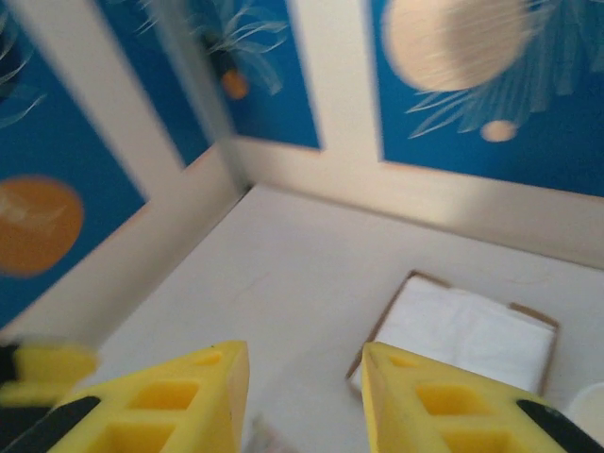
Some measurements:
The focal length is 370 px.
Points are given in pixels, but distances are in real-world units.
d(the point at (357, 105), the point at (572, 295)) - 45 centimetres
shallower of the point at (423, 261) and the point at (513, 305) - The point at (513, 305)
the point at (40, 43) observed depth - 55 centimetres
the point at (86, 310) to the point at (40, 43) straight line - 47 centimetres
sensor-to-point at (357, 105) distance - 63 centimetres
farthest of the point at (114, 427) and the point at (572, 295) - The point at (572, 295)
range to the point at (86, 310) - 71 centimetres
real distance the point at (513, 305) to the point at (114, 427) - 56 centimetres
